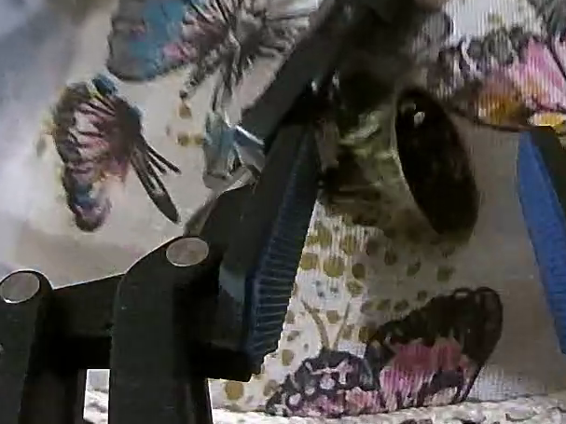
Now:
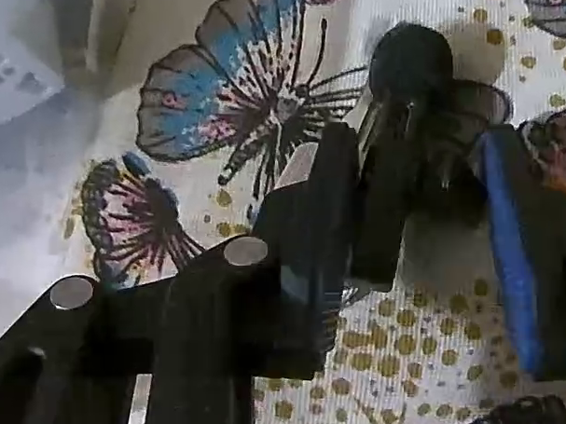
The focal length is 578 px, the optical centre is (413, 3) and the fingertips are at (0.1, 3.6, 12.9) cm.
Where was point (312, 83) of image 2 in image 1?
[269, 6]
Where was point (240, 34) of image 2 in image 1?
out of view
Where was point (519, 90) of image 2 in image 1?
[459, 10]
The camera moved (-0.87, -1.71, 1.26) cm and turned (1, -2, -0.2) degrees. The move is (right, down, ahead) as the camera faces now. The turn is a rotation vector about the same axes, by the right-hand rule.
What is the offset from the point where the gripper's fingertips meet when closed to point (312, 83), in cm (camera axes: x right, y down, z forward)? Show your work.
Match in image 1: (269, 6)
Lens distortion: small
With the camera's turn undone = (269, 6) rotated by (-1, 2, 0.2) degrees = (290, 16)
Parallax in y = 16 − 83 = -67 px
Pixels from centre = 16 − 3 = 13 px
Depth = (focal length × move down − pixels from centre × move ahead) / parallax = (578 × (-1.71) − 13 × 1.26) / (-67) = (-988.38 − 16.38) / (-67) = -1004.76 / (-67) = 15.0 cm
Right of the camera = (x − centre x) × depth / focal length = (312 − 413) × 15.0 / 578 = -2.6 cm
Down from the camera = (y − centre y) × depth / focal length = (83 − 3) × 15.0 / 578 = 2.1 cm
From the fingertips = (right, down, depth) − fingertips = (-2.6, 2.1, 15.0) − (0.1, 3.6, 12.9) = (-2.7, -1.5, 2.1) cm
Between the fingers? no
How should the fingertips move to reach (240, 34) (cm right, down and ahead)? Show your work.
Match in image 1: out of view, so can't triangulate
Depth by eye ≈ 15.7 cm
Right of the camera ≈ -4.9 cm
Down from the camera ≈ 0.8 cm
From the fingertips = (right, down, depth) − fingertips = (-4.9, 0.8, 15.7) − (0.1, 3.6, 12.9) = (-5.0, -2.8, 2.8) cm
Between the fingers? no
